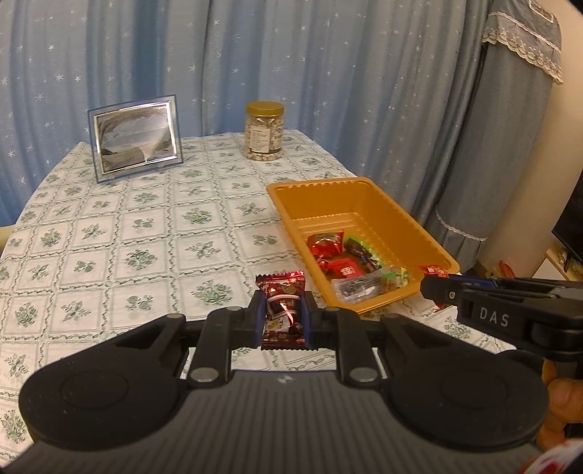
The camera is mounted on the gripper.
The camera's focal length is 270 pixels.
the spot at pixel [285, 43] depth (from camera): 73 cm
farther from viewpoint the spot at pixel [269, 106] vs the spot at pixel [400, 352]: The spot at pixel [269, 106]
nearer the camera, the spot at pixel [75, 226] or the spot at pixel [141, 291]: The spot at pixel [141, 291]
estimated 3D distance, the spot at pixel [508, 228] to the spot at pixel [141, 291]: 174 cm
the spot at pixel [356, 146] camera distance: 106 cm
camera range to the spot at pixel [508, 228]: 119 cm
